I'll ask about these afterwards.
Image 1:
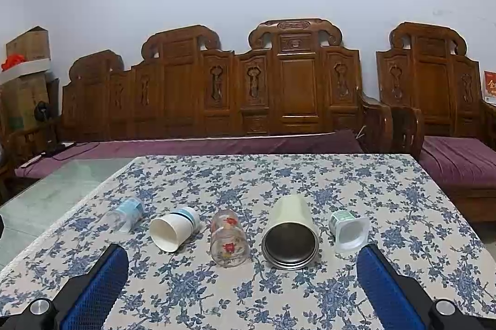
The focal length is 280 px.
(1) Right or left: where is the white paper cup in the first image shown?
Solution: left
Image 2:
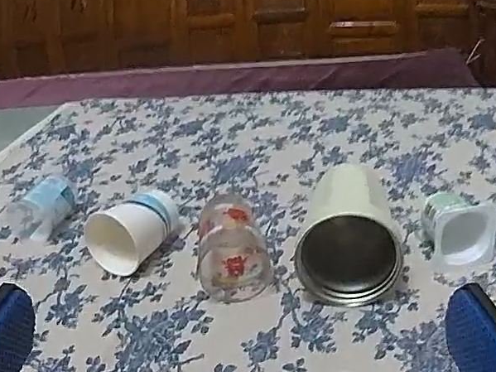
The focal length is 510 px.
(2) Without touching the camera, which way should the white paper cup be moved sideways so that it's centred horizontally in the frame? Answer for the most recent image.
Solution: right
